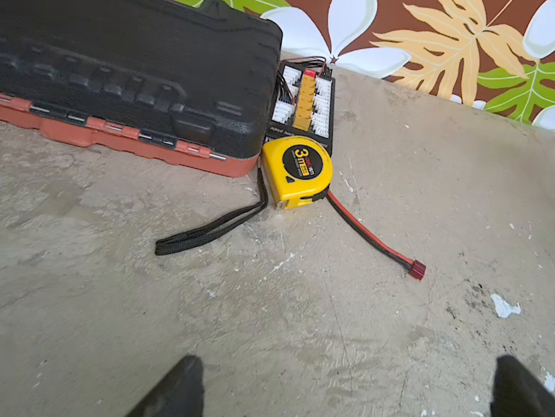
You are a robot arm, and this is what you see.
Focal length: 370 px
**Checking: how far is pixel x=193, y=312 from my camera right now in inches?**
~9.9 in

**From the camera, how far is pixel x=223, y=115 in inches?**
~11.1 in

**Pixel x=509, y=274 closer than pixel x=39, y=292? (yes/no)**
no

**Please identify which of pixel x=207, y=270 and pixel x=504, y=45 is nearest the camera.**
pixel x=207, y=270

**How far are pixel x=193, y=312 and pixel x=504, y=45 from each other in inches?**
~21.7 in

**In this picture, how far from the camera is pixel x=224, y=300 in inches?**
~10.3 in

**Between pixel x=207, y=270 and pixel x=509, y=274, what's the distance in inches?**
~10.8 in

